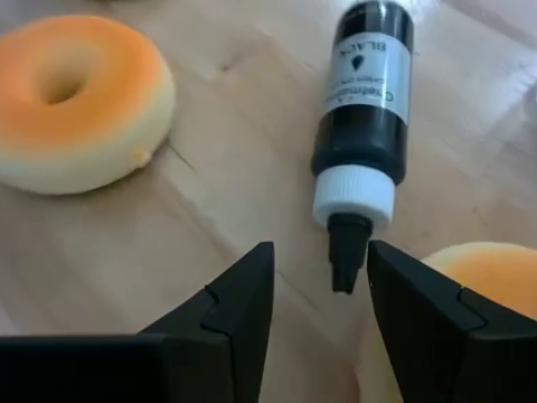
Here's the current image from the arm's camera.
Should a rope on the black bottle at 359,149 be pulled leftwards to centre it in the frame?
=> yes
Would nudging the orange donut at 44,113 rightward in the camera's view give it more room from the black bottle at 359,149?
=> no
